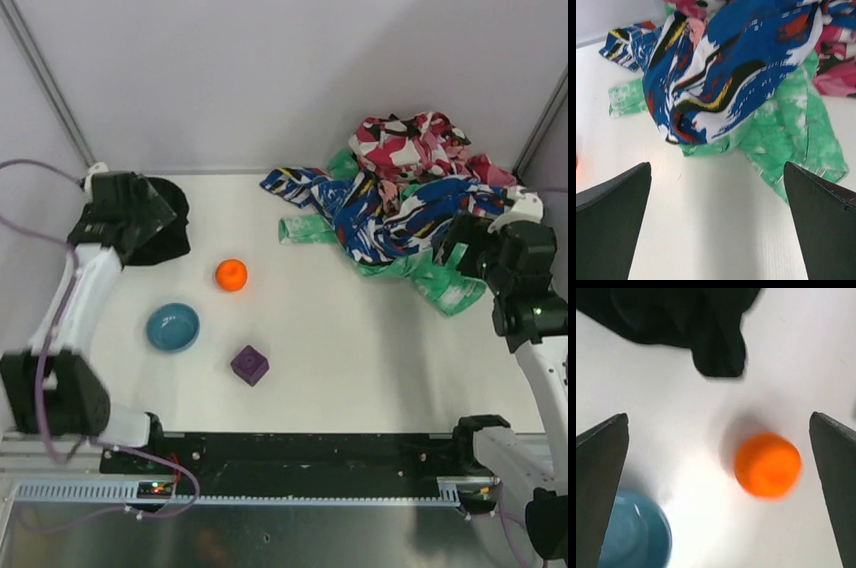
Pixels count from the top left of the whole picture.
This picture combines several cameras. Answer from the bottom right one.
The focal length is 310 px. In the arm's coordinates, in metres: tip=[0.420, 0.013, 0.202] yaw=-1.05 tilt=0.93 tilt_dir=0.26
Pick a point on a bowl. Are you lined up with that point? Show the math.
Bowl: pixel (636, 540)
Spot straight below the gripper: (662, 401)
Offset right in the picture: about -0.027 m
Offset up in the picture: about -0.147 m
Picture right, in the arm's axes = (cos(yaw), sin(yaw)) = (cos(-1.05), sin(-1.05)) = (0.498, -0.867)
Picture up, in the arm's axes = (-sin(yaw), cos(yaw)) = (0.867, 0.498)
Move = offset right * picture right + offset up * picture up = -0.027 * (0.498, -0.867) + (-0.147) * (0.867, 0.498) = (-0.141, -0.050) m
New position = tip + move = (0.420, 0.013) + (-0.141, -0.050) = (0.279, -0.037) m
Length of the move = sqrt((-0.141)^2 + (-0.050)^2) = 0.150 m
Lined up (within 0.02 m)? 0.150 >= 0.02, so no
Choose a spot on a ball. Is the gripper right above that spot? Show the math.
Ball: pixel (768, 465)
Spot straight below the gripper: (662, 401)
Offset right in the picture: about 0.103 m
Offset up in the picture: about -0.066 m
Picture right, in the arm's axes = (cos(yaw), sin(yaw)) = (cos(-1.05), sin(-1.05)) = (0.498, -0.867)
Picture up, in the arm's axes = (-sin(yaw), cos(yaw)) = (0.867, 0.498)
Move = offset right * picture right + offset up * picture up = 0.103 * (0.498, -0.867) + (-0.066) * (0.867, 0.498) = (-0.006, -0.122) m
New position = tip + move = (0.420, 0.013) + (-0.006, -0.122) = (0.414, -0.109) m
Length of the move = sqrt((-0.006)^2 + (-0.122)^2) = 0.122 m
Lined up (within 0.02 m)? 0.122 >= 0.02, so no
